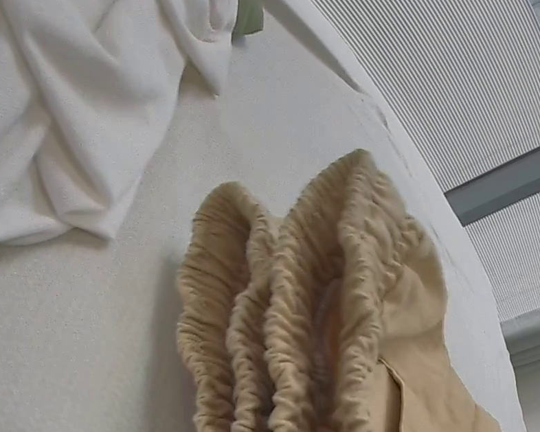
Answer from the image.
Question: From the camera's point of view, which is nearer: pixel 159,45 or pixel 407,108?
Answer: pixel 159,45

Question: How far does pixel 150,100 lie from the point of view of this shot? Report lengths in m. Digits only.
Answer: 0.121

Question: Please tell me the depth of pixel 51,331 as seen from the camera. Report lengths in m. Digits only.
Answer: 0.075

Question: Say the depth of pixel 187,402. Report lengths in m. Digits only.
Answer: 0.090

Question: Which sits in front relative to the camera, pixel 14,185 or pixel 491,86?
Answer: pixel 14,185

